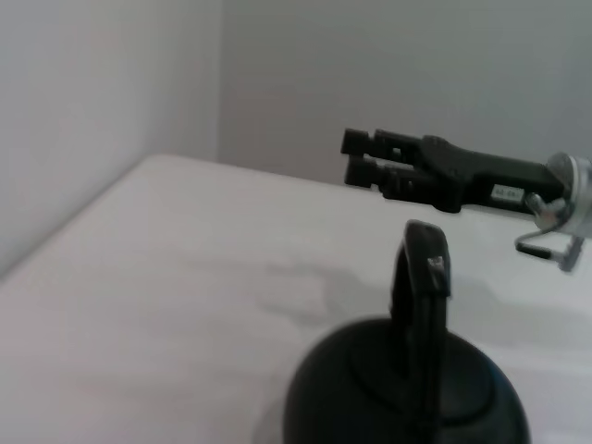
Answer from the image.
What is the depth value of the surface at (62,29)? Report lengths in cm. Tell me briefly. Looks like 50.6 centimetres.
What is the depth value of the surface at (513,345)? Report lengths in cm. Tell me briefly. Looks like 46.1 centimetres.
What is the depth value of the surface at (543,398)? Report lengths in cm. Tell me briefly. Looks like 41.0 centimetres.
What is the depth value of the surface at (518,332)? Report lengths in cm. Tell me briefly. Looks like 47.7 centimetres.
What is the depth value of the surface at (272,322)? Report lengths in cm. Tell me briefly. Looks like 45.2 centimetres.
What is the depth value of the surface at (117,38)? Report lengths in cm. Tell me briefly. Looks like 59.7 centimetres.
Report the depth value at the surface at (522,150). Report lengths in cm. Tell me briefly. Maybe 86.2 centimetres.
